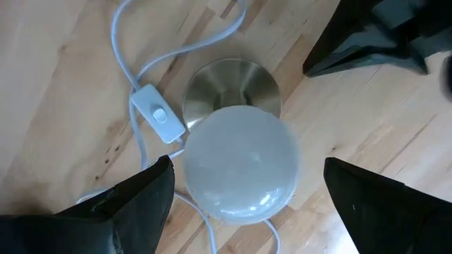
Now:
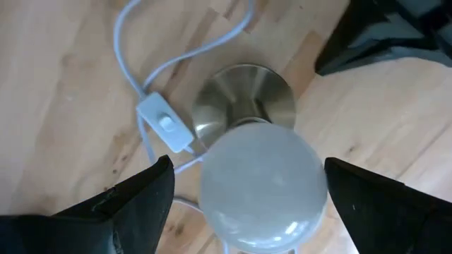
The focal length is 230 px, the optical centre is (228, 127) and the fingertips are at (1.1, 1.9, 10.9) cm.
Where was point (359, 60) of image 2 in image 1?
[343, 64]
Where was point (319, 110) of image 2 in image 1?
[305, 110]
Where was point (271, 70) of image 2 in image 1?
[261, 67]
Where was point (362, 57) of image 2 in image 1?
[346, 62]
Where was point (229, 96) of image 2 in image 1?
[218, 88]
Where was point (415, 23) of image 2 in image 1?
[389, 34]
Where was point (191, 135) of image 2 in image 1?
[183, 127]
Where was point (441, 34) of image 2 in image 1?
[413, 45]
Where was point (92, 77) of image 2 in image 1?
[88, 67]
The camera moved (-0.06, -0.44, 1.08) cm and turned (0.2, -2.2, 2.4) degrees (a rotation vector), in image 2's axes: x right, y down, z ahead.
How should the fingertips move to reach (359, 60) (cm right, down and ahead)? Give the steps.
In image 1: (343, 64)
Lens distortion: small
Without the rotation = (343, 64) rotated by (-0.2, 2.2, -2.4) degrees = (351, 59)
Disparity in x = 351 - 359 = -8 px, too small to triangulate
Depth by eye ~ 15.7 cm
Right of the camera ~ 9.1 cm
Down from the camera ~ -4.7 cm
Offset = (right, down, depth) - fingertips = (9.1, -4.7, 15.7) - (1.1, 1.9, 10.9) = (8.0, -6.6, 4.8) cm
Would closing now pinch that exact spot? no
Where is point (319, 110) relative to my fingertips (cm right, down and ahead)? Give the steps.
In image 1: (305, 110)
Lens distortion: small
Without the rotation = (305, 110) rotated by (-0.2, 2.2, -2.4) degrees = (314, 107)
Disparity in x = 314 - 319 = -5 px, too small to triangulate
Depth by eye ~ 23.1 cm
Right of the camera = (x - centre x) * depth / focal length = (319 - 228) * 23.1 / 230 = 9.1 cm
Down from the camera = (y - centre y) * depth / focal length = (110 - 127) * 23.1 / 230 = -1.7 cm
Offset = (right, down, depth) - fingertips = (9.1, -1.7, 23.1) - (1.1, 1.9, 10.9) = (8.0, -3.6, 12.2) cm
Would closing now pinch that exact spot? no
